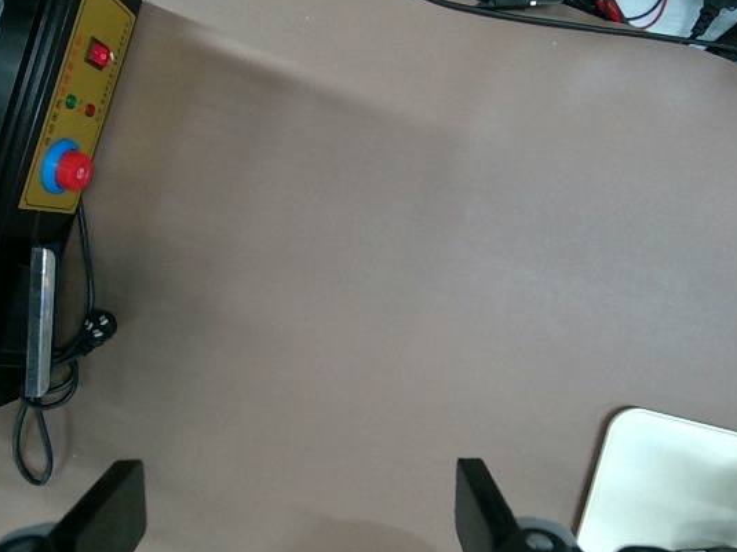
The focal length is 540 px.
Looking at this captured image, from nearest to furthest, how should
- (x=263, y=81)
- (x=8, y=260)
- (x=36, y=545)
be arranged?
(x=36, y=545) < (x=8, y=260) < (x=263, y=81)

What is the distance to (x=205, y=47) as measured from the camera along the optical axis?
1.849 feet

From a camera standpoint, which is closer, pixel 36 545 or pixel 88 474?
pixel 36 545

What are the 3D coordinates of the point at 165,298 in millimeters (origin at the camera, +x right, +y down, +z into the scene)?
(-221, 24, 578)

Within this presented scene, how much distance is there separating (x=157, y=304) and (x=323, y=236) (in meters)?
0.195

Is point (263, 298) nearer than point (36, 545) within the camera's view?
No

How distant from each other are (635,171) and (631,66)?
0.114m

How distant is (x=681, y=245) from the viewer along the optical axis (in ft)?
1.956

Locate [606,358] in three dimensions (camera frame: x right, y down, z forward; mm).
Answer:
(268, 93, 601)

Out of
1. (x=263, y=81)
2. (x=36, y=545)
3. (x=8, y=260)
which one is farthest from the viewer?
(x=263, y=81)

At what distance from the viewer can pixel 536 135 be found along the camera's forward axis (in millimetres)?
581

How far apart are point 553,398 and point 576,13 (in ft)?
1.391

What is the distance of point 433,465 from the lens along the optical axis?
1.977 ft

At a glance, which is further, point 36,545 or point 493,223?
point 493,223

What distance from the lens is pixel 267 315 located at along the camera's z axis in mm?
585

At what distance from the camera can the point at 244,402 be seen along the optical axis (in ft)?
1.936

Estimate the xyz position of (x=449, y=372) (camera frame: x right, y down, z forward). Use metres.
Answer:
(0.090, 0.107, 0.595)

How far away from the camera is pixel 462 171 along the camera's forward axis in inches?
22.86

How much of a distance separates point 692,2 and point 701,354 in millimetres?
389

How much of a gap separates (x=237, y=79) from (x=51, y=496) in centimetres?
50.7

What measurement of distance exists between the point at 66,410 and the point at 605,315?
60.9 centimetres

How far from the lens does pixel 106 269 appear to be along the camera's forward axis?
22.61 inches

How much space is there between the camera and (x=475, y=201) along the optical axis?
0.583 meters
